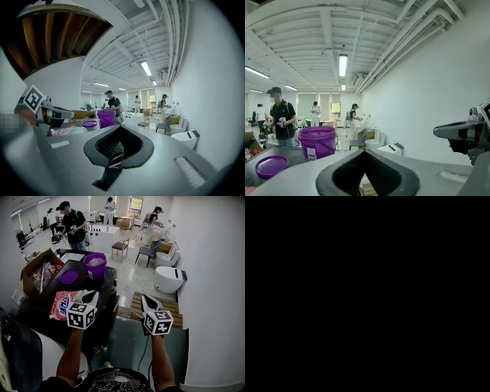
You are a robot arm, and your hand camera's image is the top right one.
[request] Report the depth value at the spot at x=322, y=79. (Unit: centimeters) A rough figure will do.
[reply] Looks like 376 centimeters.
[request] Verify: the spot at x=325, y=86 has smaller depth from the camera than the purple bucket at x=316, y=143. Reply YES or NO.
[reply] NO
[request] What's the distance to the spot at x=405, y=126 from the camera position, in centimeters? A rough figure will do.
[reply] Looks like 167 centimeters.
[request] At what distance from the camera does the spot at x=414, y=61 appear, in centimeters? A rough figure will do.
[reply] The spot at x=414, y=61 sits about 151 centimeters away.
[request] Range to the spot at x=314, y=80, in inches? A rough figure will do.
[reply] Its depth is about 153 inches.
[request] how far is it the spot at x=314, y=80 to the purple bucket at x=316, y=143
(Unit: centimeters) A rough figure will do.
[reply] Around 456 centimeters.
